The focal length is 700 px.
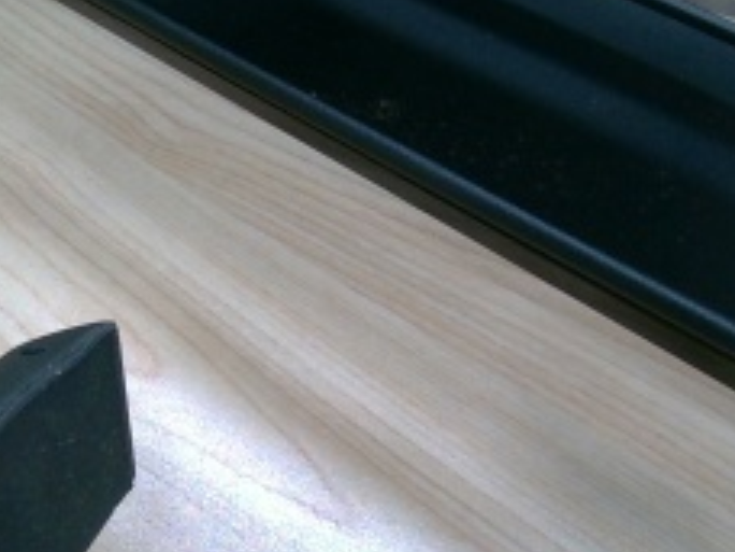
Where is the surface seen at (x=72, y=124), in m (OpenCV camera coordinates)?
(-0.082, -0.042, 0.200)

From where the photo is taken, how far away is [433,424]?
14.8 cm

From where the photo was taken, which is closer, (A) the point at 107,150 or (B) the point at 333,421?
(B) the point at 333,421

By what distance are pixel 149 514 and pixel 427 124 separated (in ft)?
0.45

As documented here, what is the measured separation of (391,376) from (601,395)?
0.05 m

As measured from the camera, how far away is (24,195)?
0.583 feet

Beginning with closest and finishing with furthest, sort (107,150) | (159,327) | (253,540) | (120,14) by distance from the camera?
1. (253,540)
2. (159,327)
3. (107,150)
4. (120,14)

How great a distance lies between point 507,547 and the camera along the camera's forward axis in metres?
0.13

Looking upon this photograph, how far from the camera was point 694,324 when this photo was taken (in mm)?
173

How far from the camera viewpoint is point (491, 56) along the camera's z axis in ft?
0.82

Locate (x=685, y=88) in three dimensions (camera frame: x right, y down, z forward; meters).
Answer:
(0.119, -0.070, 0.259)

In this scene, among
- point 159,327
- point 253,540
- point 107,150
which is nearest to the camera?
point 253,540

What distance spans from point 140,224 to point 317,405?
67 millimetres

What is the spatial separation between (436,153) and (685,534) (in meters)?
0.12

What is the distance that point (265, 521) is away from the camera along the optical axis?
0.13 meters

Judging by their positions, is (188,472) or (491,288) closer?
(188,472)

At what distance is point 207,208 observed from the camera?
18.5 cm

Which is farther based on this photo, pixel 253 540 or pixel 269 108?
pixel 269 108

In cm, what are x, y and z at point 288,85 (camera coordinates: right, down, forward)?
(-2.3, -5.7, 21.5)

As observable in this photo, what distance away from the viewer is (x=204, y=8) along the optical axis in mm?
239

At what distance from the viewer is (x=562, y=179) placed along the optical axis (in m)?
0.20

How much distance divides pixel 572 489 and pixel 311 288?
7.5 cm
